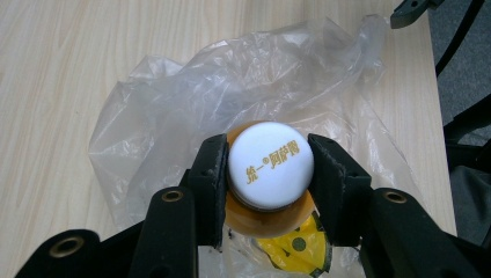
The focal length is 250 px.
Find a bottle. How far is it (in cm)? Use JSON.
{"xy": [270, 205], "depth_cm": 8.9}
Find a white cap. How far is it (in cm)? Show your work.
Location: (270, 156)
Edge pixels: (270, 122), (270, 210)
Apparent size = 210 - 122 = 88 px
Physical size ≈ 3.3 cm
Depth = focal length · physical size / apparent size = 250 · 3.3 / 88 = 9.4 cm
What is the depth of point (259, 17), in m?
0.296
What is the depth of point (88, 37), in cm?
29.1
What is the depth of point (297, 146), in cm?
9.5
